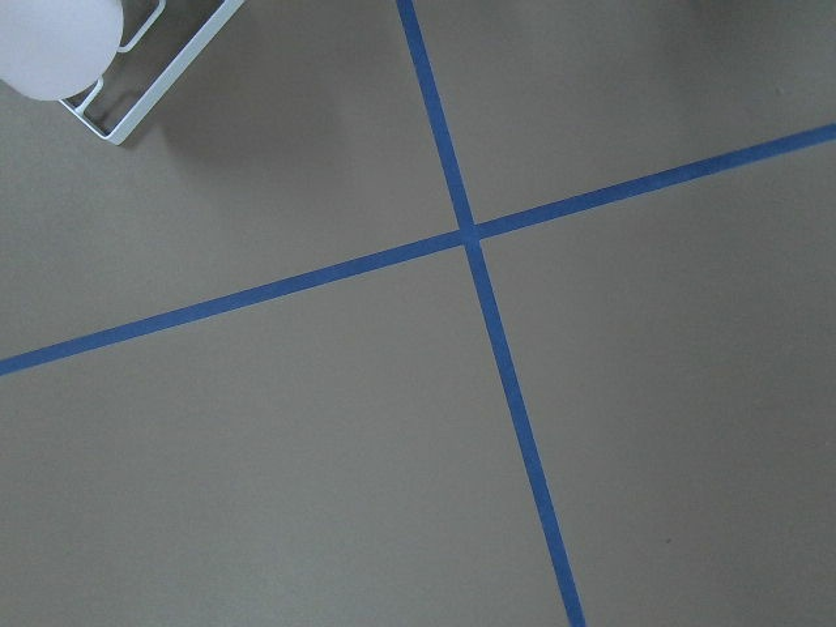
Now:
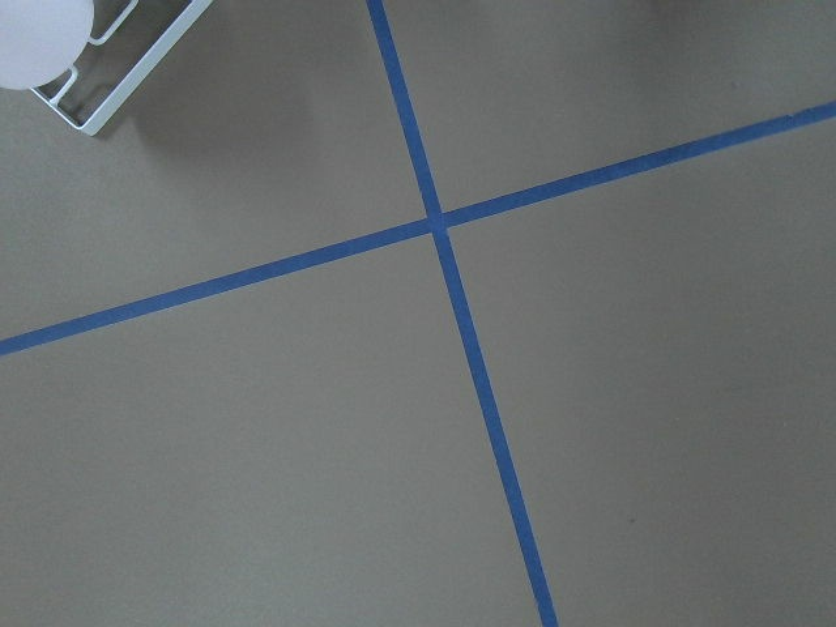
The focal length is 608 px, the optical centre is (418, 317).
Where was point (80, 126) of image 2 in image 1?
[106, 135]
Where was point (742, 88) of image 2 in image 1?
[787, 95]
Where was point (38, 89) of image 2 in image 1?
[66, 100]
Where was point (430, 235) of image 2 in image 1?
[462, 247]
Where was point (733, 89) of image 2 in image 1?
[778, 96]
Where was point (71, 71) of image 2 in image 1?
[97, 80]
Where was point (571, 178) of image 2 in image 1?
[608, 188]
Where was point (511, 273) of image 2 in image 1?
[546, 286]
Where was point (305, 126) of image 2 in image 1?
[334, 134]
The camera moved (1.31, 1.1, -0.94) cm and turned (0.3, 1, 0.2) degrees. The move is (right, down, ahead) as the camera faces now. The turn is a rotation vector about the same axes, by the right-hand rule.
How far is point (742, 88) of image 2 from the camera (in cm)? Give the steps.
In image 1: (787, 95)
Lens distortion: small
With the camera's turn undone = (787, 95) rotated by (-0.3, -1, -0.2) degrees = (771, 100)
Shift in x = 771 - 742 = 29 px
Pixels from centre = 771 - 418 = 353 px
Depth = (focal length · move right - pixels from centre · move ahead) / shift = (608 · 1.31 - 353 · (-0.94)) / 29 = (796.48 - (-331.82)) / 29 = 1128.3 / 29 = 38.9 cm
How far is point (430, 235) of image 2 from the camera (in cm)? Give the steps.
In image 1: (462, 247)
Lens distortion: small
With the camera's turn undone = (462, 247) rotated by (-0.3, -1, -0.2) degrees = (451, 250)
Shift in x = 451 - 430 = 21 px
Pixels from centre = 451 - 418 = 33 px
Depth = (focal length · move right - pixels from centre · move ahead) / shift = (608 · 1.31 - 33 · (-0.94)) / 21 = (796.48 - (-31.02)) / 21 = 827.5 / 21 = 39.4 cm
